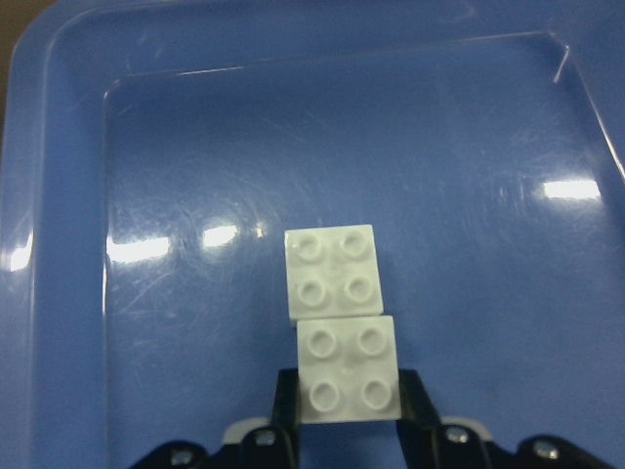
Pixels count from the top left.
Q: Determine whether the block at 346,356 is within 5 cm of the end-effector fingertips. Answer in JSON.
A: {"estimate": true}
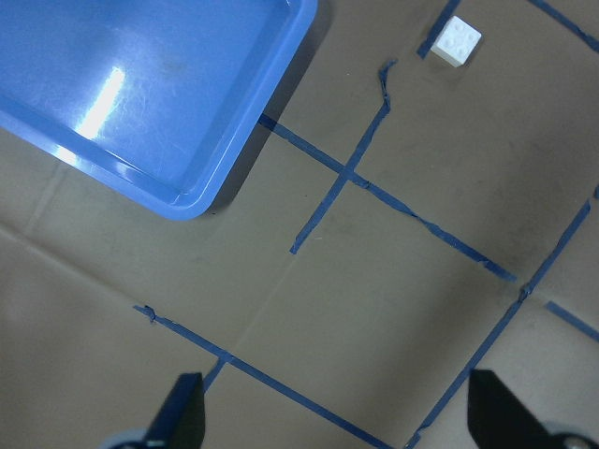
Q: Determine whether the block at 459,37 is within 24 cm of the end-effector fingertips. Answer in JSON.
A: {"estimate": false}
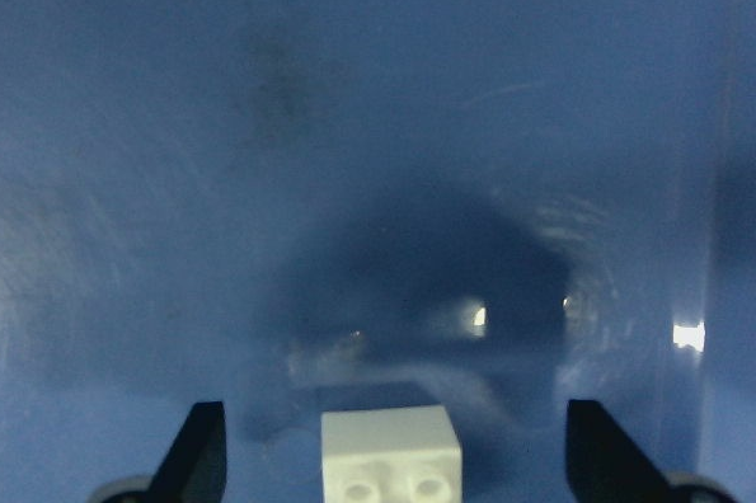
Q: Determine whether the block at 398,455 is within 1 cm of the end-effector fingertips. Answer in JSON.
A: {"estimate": false}
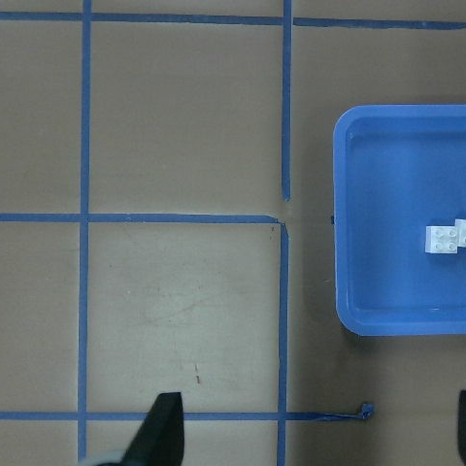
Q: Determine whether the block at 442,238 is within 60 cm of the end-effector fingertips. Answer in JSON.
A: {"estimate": true}
